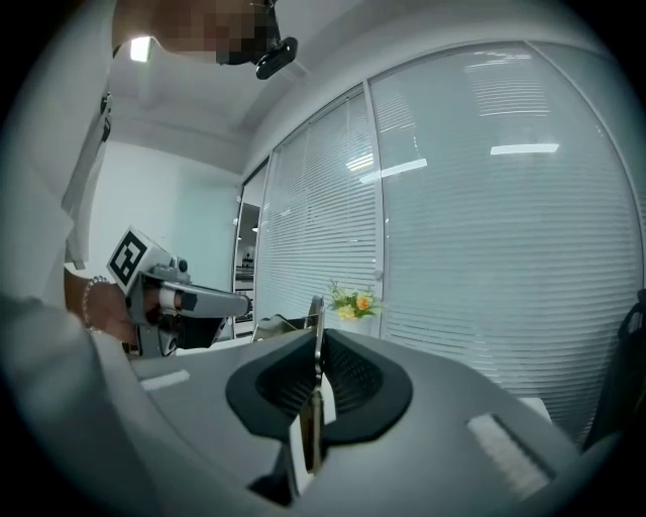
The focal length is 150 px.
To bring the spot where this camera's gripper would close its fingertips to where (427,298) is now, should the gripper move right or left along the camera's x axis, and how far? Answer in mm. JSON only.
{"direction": "right", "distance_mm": 348}

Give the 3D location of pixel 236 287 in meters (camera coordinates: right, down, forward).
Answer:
(-1.434, 0.517, 2.288)

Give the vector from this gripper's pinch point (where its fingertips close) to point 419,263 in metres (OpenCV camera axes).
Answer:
(0.332, -0.029, 0.361)

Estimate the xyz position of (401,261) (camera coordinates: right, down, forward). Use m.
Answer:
(0.279, 0.018, 0.513)

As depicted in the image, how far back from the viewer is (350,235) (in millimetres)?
681

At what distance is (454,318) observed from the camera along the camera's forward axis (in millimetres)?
366

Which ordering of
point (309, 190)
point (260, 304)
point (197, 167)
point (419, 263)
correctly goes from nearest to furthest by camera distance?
1. point (419, 263)
2. point (309, 190)
3. point (260, 304)
4. point (197, 167)

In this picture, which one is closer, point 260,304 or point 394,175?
point 394,175

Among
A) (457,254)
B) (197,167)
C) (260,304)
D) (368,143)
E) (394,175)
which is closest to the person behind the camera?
(457,254)

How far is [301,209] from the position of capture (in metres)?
0.967

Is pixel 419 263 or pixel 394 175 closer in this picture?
pixel 419 263

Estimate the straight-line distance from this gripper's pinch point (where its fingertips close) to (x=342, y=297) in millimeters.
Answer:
406

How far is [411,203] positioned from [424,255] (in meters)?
0.199

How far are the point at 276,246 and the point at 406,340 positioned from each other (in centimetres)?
101.1

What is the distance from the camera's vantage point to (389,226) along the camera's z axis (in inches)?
21.84

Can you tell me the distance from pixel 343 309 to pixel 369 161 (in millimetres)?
665

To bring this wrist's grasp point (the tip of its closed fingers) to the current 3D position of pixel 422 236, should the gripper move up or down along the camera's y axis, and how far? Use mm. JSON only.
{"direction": "up", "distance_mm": 119}

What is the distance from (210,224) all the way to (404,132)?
7.533 ft

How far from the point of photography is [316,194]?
88.2 centimetres

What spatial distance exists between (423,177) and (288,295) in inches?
37.40

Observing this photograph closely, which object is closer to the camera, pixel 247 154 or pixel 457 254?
pixel 457 254

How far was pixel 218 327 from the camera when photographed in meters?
0.161

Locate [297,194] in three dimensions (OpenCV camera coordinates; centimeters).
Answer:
(-18.7, -43.5, 102.3)

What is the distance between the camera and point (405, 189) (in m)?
0.518

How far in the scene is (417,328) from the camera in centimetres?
44.1

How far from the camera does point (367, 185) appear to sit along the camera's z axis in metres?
0.640

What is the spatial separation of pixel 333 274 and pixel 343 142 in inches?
29.98
